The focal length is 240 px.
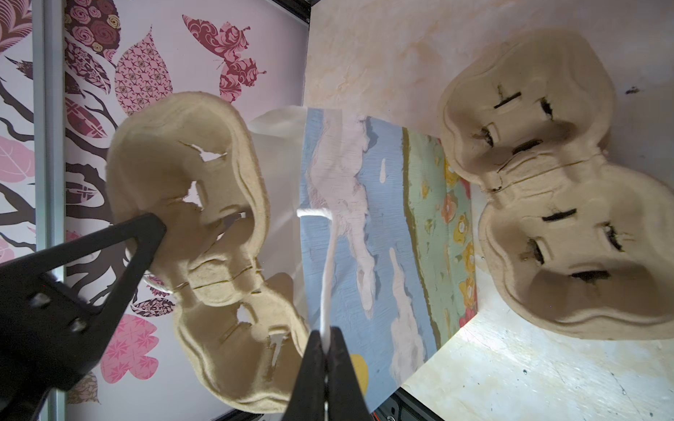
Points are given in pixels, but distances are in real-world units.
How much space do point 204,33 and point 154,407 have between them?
30.05 inches

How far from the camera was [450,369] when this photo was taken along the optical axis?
1.161 feet

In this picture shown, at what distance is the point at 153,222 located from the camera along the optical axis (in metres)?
0.155

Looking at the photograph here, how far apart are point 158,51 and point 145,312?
0.486 metres

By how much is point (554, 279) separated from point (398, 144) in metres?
0.164

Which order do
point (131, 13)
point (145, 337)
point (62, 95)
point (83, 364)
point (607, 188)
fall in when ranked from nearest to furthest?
point (83, 364)
point (607, 188)
point (62, 95)
point (131, 13)
point (145, 337)

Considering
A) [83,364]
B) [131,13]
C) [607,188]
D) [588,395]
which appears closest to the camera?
[83,364]

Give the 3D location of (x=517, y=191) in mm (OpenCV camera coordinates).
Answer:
(141, -14, 196)

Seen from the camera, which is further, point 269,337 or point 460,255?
point 460,255

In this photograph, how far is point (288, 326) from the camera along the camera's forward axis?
0.176 metres

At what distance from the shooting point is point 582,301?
0.181 metres

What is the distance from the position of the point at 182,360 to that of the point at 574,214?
2.365 ft

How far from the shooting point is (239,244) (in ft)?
0.498

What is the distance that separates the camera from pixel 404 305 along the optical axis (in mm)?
218

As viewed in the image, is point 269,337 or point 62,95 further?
point 62,95

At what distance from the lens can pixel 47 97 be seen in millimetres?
340

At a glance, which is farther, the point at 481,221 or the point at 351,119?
the point at 481,221

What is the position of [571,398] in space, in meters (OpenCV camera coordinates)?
(0.245, 0.184, 0.272)

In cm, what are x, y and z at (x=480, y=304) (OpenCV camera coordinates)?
(18.6, 11.4, 32.9)

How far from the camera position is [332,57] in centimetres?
53.2

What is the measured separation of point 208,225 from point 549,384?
386mm

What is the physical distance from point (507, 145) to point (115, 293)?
317mm

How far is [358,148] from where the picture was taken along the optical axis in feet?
0.616
